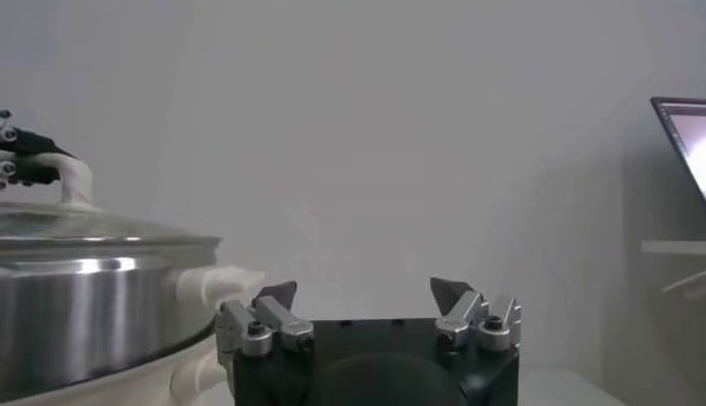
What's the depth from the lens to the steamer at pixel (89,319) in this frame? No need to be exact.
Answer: Looks like 19 cm.
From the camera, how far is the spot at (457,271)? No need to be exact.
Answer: Its depth is about 62 cm.
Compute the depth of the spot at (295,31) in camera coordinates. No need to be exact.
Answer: The spot at (295,31) sits about 65 cm away.
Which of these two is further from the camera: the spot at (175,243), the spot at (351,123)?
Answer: The spot at (351,123).
